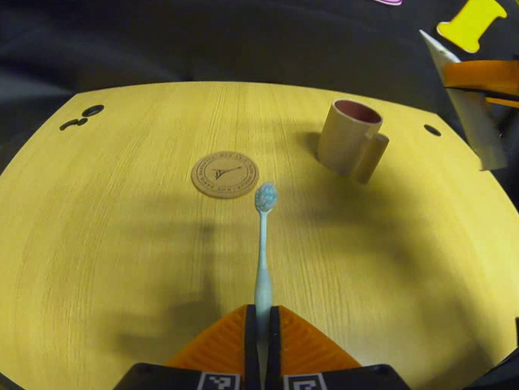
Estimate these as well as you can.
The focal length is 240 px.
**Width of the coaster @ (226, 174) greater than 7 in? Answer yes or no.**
no

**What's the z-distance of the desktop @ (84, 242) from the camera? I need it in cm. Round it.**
20 cm

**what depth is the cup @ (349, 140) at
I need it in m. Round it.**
0.29 m

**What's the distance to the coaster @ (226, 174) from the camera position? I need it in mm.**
299 mm

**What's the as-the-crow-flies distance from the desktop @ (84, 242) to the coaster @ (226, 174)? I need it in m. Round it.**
0.19 m

